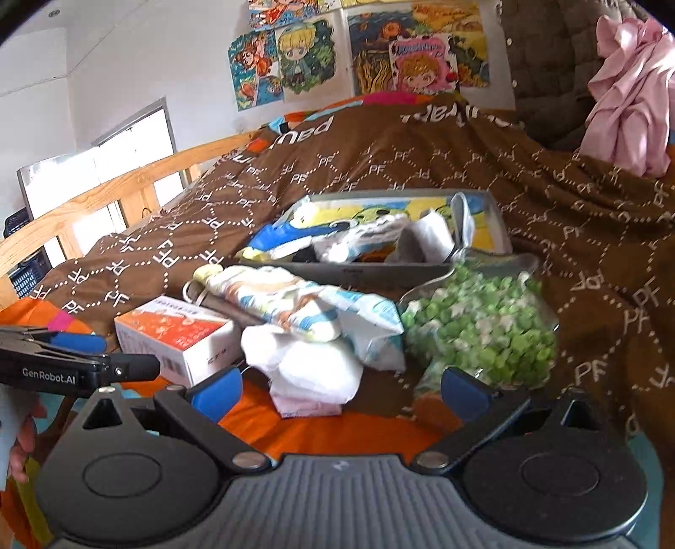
Input: In terms of distance to the camera, which is greater: the grey tray @ 363,269 or the orange-and-white box @ 177,337?
Output: The grey tray.
Input: What distance is the surface at 314,45 from the camera at? Round it.
Output: 97 centimetres.
Input: Let me know the depth of the white cloth @ 312,368. Round it.
Output: 23 centimetres.
